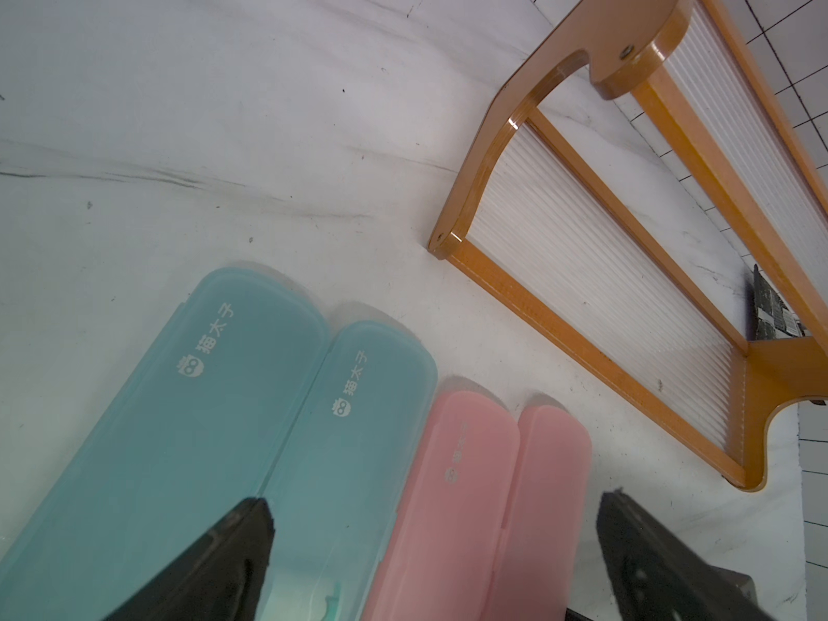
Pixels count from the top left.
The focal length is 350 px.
**Question:** Should you shift left or right to be lined up with the teal case at (340, 473)?
(A) right (B) left
**Answer:** (B) left

